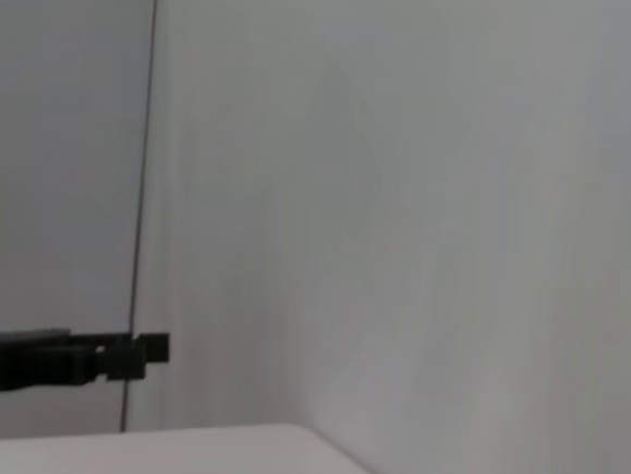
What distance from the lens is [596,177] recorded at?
1.211 feet

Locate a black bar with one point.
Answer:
(72, 361)

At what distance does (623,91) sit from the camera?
35.7 cm

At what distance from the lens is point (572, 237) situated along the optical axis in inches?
14.96

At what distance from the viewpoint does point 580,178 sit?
0.378 meters
